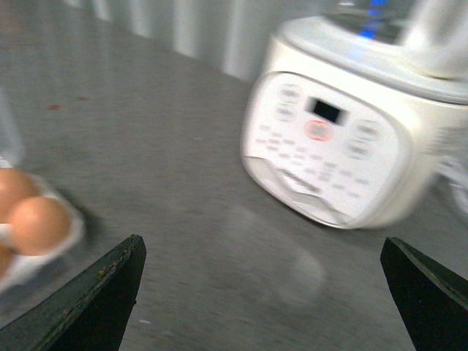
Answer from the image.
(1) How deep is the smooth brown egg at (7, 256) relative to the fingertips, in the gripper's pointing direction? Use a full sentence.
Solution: Depth-wise, along the approach, the smooth brown egg at (7, 256) lies in front of the fingers by 7.9 centimetres.
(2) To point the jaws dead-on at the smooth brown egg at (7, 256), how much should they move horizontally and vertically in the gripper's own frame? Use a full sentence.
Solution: It's 17.5 centimetres to the left and 8.6 centimetres down in the gripper's frame.
